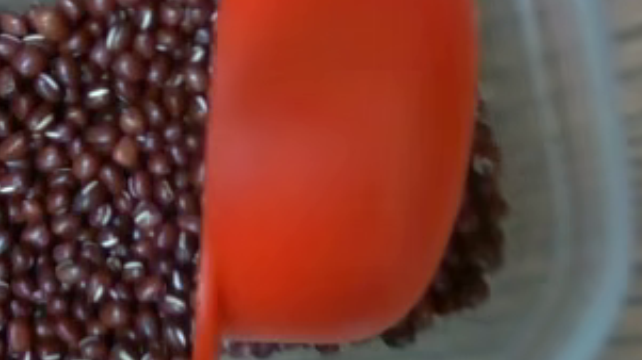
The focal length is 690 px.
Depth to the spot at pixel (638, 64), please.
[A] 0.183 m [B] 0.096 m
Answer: [A] 0.183 m
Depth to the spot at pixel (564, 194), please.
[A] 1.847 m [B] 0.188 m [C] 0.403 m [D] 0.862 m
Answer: [B] 0.188 m
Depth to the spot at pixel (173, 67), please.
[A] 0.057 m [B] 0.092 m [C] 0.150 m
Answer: [C] 0.150 m
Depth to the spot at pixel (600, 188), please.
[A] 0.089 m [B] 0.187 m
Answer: [B] 0.187 m
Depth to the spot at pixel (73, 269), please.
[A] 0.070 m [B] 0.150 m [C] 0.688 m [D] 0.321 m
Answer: [B] 0.150 m
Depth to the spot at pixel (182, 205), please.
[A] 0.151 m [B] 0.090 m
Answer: [A] 0.151 m
